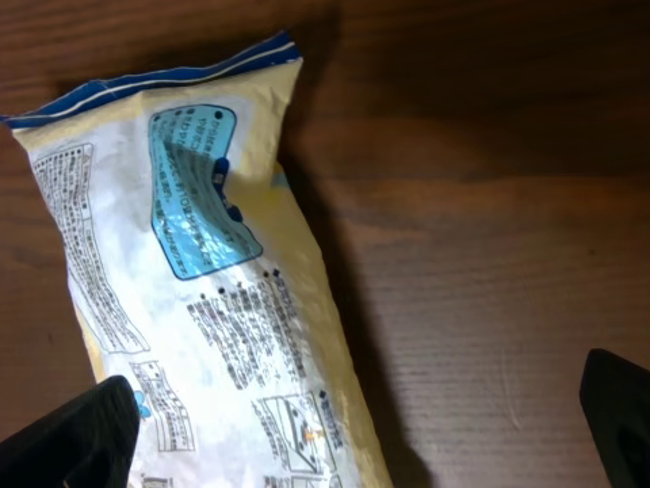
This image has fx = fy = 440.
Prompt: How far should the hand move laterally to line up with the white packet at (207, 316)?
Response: The TCP must translate sideways to align with the white packet at (207, 316), by 4.6 centimetres to the left.

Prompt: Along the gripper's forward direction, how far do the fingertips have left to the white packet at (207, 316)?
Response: The fingertips would draw level with the white packet at (207, 316) after a forward move of 5.2 centimetres.

